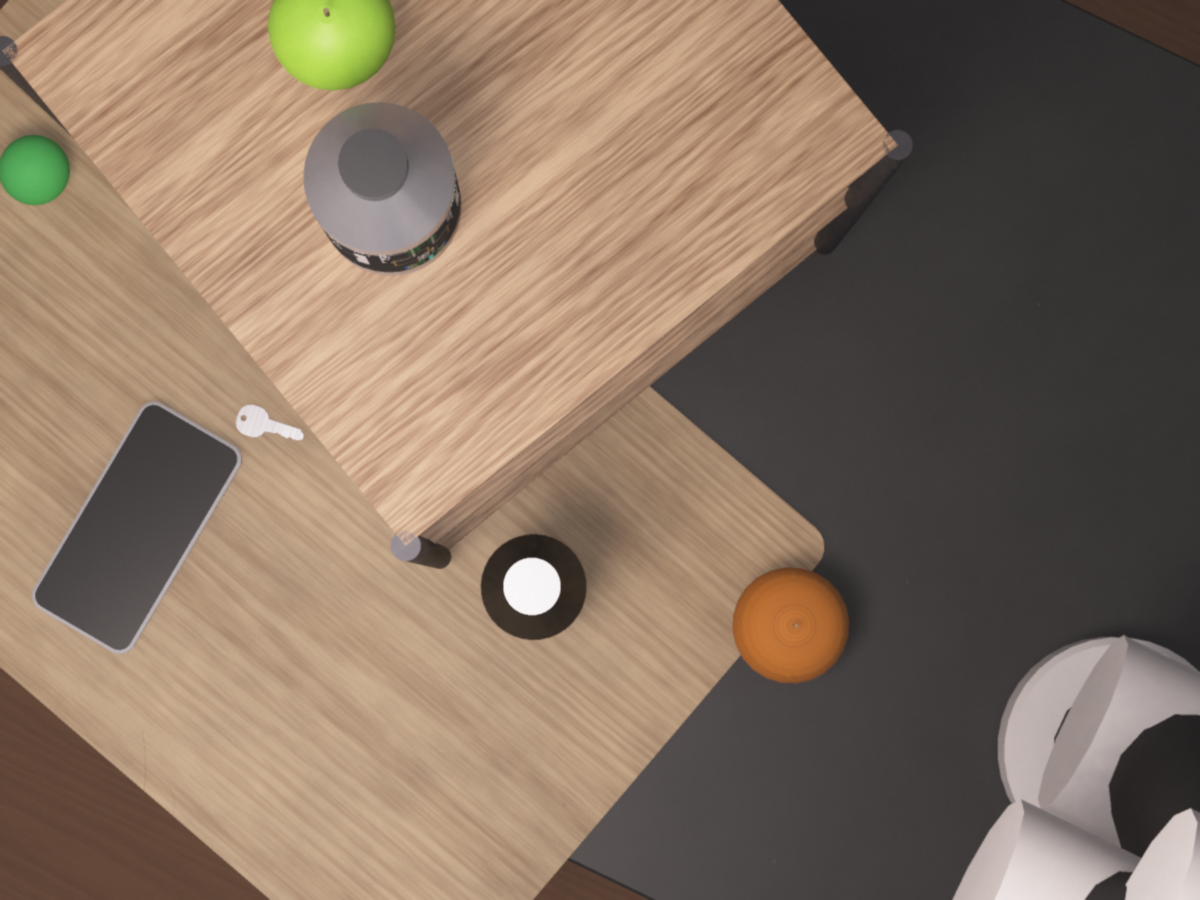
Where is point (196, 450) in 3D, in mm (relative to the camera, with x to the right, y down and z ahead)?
(-246, 0, 1774)

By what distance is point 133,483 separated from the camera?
1772 millimetres

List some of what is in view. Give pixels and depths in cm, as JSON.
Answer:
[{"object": "ball", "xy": [34, 170], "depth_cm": 174.7}]

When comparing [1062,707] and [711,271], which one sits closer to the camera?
[711,271]

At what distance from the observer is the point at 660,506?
1.784 metres

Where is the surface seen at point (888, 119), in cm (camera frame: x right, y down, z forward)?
(17.8, -20.4, 180.0)

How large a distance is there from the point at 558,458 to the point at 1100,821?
1.359 feet

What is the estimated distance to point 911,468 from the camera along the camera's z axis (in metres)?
1.790

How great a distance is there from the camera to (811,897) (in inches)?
69.90

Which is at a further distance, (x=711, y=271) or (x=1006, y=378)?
(x=1006, y=378)

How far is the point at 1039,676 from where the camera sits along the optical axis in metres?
1.750

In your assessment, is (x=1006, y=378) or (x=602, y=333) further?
(x=1006, y=378)

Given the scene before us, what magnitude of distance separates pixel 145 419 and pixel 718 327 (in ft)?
1.163

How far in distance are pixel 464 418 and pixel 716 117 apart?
7.46 inches

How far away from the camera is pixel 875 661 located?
1783mm

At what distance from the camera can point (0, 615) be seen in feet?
5.825

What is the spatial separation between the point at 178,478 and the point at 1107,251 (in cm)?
58.8

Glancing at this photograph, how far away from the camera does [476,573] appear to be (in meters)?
1.780
